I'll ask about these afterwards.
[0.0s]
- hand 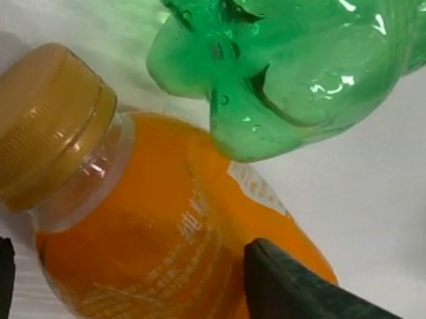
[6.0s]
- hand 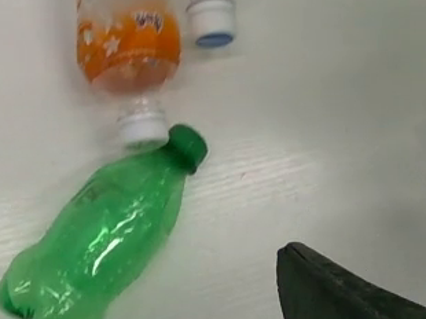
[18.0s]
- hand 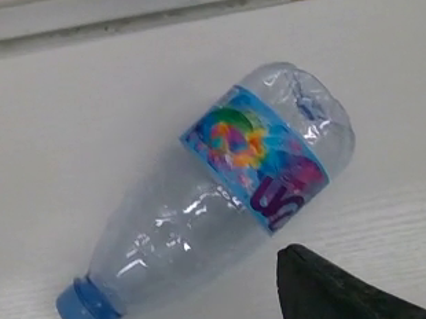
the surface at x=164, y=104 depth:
0.306 meters.
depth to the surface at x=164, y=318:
0.281 meters.
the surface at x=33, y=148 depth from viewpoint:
0.293 meters.
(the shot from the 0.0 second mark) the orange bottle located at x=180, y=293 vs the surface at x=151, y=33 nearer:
The orange bottle located at x=180, y=293.
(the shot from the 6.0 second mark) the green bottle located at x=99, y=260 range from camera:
0.283 meters.
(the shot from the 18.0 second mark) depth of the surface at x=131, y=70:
0.308 meters.
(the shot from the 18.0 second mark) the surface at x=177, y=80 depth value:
0.310 meters.
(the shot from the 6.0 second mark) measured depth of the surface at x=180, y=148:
0.339 meters.
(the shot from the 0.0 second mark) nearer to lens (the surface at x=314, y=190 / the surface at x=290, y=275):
The surface at x=290, y=275.
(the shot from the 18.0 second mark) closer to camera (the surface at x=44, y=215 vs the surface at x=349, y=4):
The surface at x=44, y=215.
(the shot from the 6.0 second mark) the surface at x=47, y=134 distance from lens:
0.348 meters.
